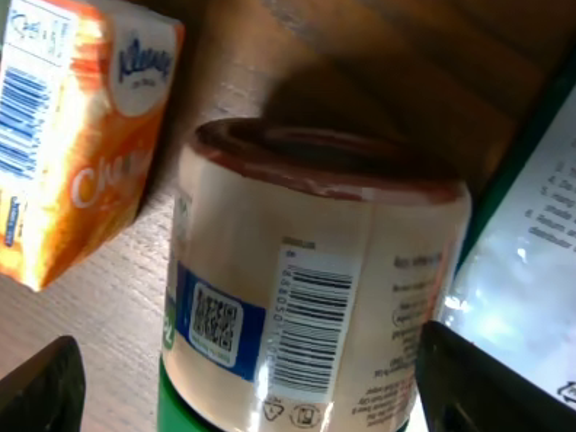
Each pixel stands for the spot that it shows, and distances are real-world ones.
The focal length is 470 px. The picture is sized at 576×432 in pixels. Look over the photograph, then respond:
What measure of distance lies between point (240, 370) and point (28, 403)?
3.8cm

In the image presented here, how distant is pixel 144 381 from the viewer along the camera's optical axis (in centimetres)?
18.4

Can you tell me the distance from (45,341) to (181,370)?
0.12 m

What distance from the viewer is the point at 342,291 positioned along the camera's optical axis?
88mm

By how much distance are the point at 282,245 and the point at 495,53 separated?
0.284 feet

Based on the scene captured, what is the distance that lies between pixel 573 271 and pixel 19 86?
14.5 centimetres

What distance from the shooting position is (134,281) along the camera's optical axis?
170mm

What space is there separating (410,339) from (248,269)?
3.7 cm

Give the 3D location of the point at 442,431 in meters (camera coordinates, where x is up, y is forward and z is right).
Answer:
(-0.037, 0.086, 0.027)

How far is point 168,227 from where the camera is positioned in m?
0.16

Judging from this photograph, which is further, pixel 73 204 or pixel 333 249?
pixel 73 204

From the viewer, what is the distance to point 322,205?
82mm

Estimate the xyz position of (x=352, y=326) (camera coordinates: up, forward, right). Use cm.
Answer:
(-2.0, 9.0, 1.2)

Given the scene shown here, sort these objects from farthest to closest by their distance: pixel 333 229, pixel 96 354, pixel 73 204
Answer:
pixel 96 354, pixel 73 204, pixel 333 229

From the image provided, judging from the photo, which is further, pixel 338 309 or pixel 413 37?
pixel 413 37

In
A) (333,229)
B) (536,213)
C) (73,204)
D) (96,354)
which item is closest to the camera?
(333,229)

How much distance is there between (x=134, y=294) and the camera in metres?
0.17

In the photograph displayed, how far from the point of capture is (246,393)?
0.305ft

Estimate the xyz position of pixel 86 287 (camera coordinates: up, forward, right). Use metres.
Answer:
(-0.028, 0.175, -0.077)

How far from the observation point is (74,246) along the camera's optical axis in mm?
121

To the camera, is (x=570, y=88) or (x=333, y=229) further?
(x=570, y=88)

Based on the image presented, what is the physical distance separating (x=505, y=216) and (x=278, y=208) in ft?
0.26

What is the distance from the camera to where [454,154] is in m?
0.14
